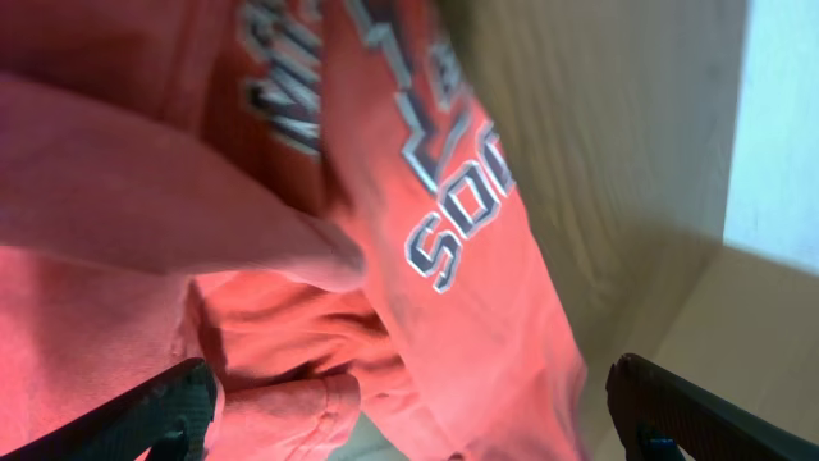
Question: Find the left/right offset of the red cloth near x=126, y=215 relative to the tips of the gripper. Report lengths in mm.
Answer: 63 to the left

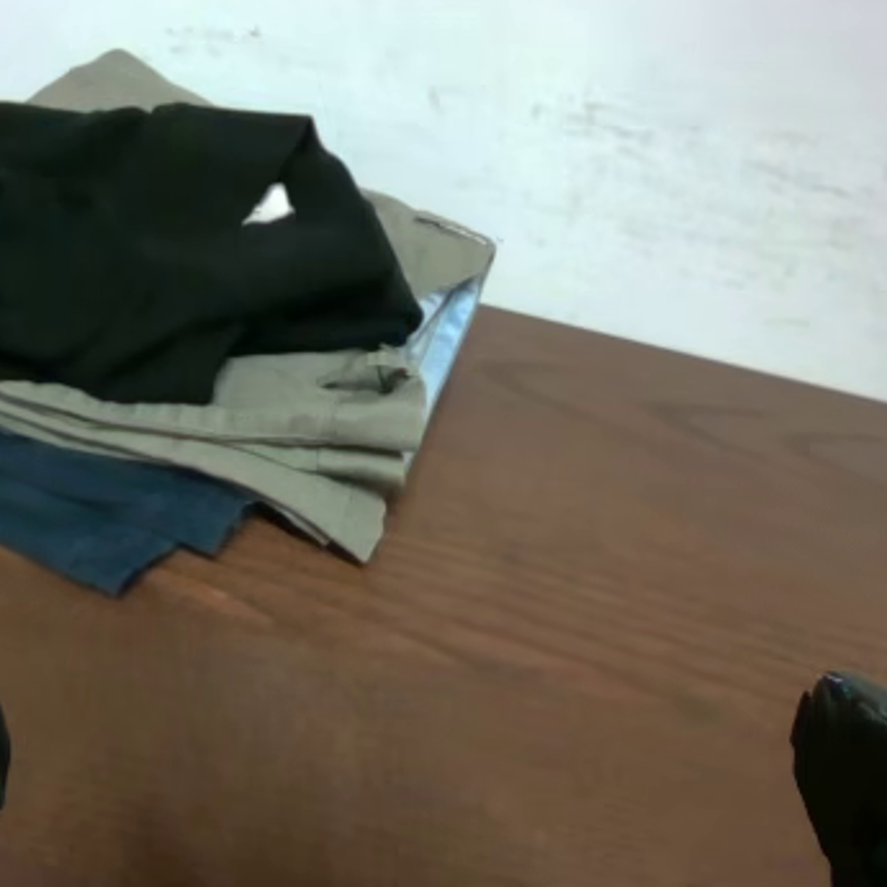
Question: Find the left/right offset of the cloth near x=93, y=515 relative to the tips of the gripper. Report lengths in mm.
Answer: 121 to the left

